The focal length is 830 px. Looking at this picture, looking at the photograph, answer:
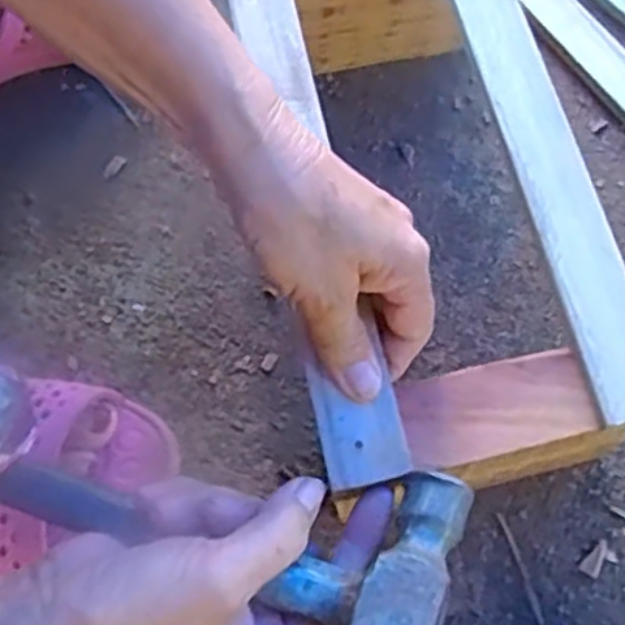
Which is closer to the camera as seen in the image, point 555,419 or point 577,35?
point 555,419

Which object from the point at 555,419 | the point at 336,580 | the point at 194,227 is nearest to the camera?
the point at 336,580

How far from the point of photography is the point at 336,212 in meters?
0.308

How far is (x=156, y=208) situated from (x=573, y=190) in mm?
268

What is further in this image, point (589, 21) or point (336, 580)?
point (589, 21)

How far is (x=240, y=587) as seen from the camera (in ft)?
0.994

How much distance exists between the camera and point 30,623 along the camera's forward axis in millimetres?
301

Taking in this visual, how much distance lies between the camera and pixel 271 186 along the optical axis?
300mm

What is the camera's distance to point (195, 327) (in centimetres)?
49.8

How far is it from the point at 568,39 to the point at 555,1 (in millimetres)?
33

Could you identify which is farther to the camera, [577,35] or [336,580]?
[577,35]

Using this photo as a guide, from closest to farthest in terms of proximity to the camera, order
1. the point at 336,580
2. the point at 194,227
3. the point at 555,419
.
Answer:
the point at 336,580, the point at 555,419, the point at 194,227

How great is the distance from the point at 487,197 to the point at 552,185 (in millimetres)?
129

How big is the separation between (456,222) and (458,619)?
22.9 cm

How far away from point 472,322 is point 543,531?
12.4 cm

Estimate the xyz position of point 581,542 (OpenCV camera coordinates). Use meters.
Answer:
(0.145, 0.122, 0.441)

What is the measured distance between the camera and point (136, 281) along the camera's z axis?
51.3cm

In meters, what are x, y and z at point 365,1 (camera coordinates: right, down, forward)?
(0.034, -0.192, 0.498)

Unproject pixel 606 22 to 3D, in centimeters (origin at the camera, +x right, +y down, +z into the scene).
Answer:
(20.7, -20.4, 55.3)

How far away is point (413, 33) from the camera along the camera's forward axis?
534 millimetres

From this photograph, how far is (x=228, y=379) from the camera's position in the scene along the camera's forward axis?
0.486m

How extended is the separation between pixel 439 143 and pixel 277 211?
0.850 ft

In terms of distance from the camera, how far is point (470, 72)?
1.807ft
